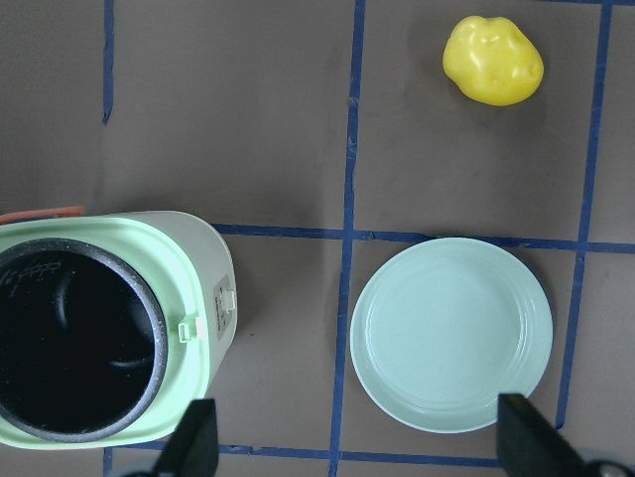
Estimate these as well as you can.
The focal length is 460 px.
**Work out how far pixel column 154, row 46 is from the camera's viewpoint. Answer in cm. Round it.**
46 cm

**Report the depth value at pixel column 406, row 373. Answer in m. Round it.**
0.48 m

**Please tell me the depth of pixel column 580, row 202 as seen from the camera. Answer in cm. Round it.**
47 cm

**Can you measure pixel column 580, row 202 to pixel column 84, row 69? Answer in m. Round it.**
0.52 m

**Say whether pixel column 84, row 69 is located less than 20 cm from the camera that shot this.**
no

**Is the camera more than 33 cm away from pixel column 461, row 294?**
yes

